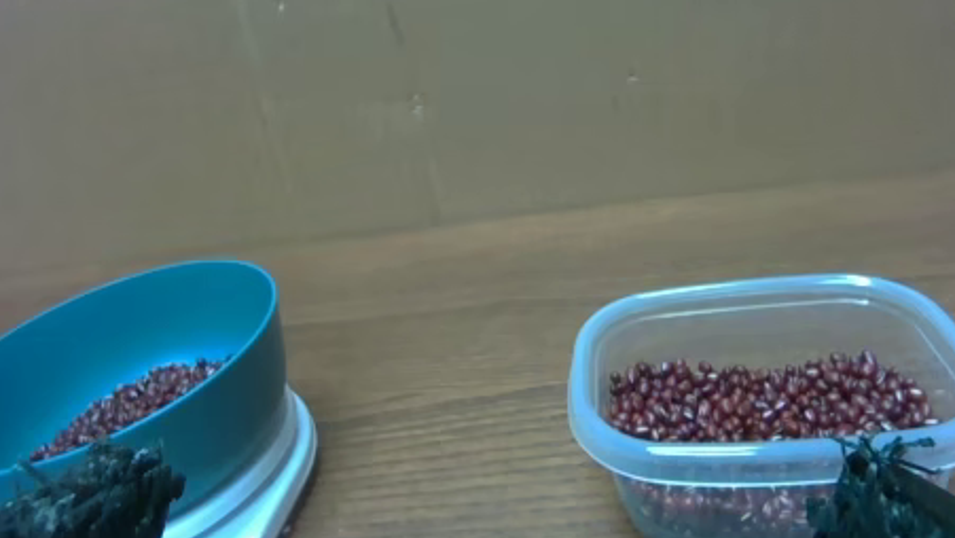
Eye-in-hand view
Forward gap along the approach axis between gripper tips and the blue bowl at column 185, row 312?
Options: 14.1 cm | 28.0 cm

28.0 cm

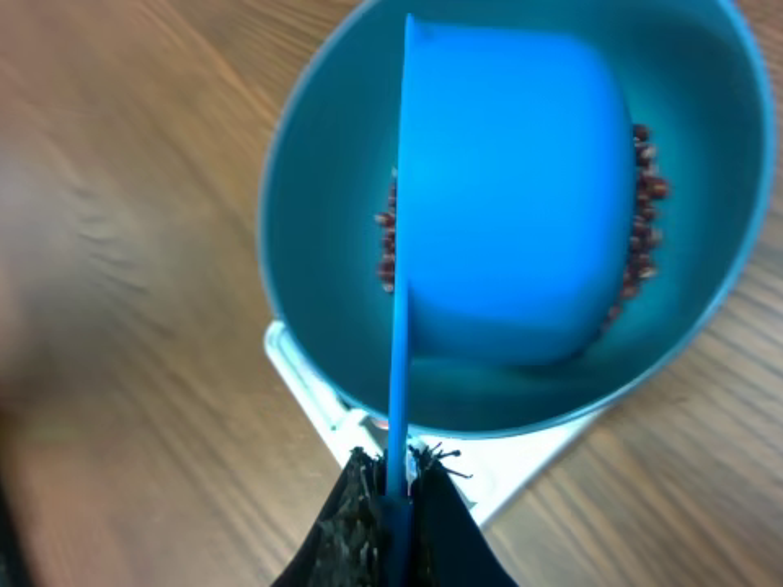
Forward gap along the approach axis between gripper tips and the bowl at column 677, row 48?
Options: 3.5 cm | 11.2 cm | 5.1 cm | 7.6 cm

11.2 cm

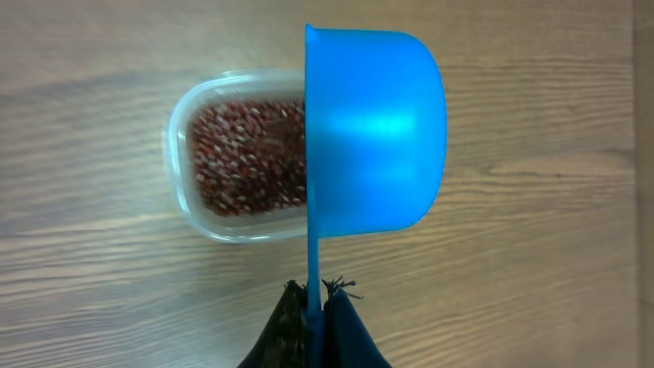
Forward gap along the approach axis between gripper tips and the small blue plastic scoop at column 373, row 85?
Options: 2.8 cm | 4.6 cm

2.8 cm

